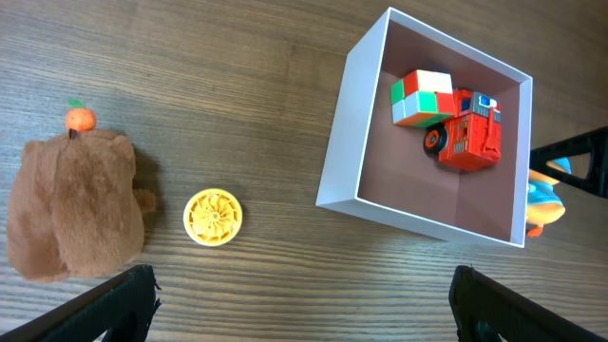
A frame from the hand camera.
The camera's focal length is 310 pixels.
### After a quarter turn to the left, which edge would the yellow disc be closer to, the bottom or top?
bottom

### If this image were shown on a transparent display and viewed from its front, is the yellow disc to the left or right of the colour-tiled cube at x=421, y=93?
left

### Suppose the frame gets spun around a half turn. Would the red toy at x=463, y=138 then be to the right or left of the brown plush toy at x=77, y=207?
left

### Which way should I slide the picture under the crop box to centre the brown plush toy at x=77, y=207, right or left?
right

